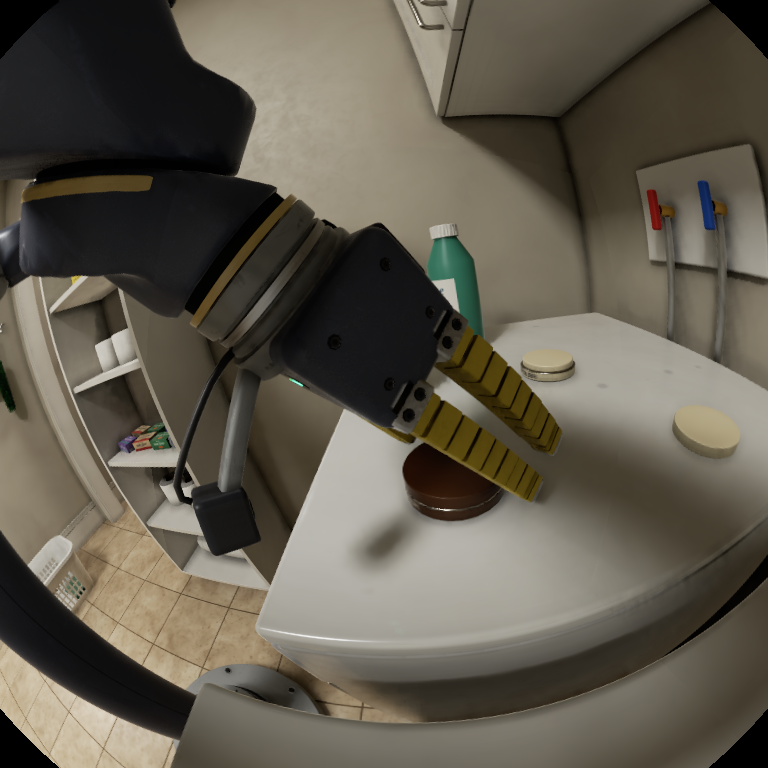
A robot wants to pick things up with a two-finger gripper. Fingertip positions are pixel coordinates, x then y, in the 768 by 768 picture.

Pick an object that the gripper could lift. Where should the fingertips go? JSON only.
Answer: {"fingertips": [[666, 418], [744, 448]]}

